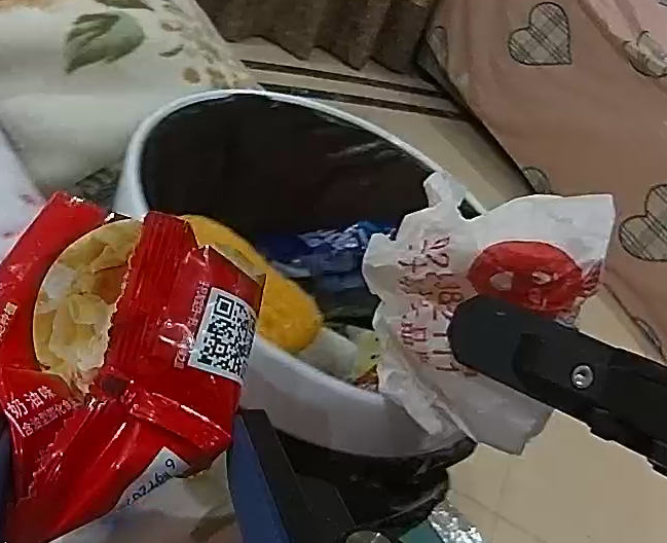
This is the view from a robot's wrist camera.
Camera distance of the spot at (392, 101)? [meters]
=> 1.811 meters
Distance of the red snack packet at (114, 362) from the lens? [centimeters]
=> 11.1 centimeters
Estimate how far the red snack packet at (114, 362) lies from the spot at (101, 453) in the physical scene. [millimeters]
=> 17 millimeters
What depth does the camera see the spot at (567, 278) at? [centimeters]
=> 14.9 centimeters
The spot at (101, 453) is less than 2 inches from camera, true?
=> nope
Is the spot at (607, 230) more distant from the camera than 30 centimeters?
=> nope
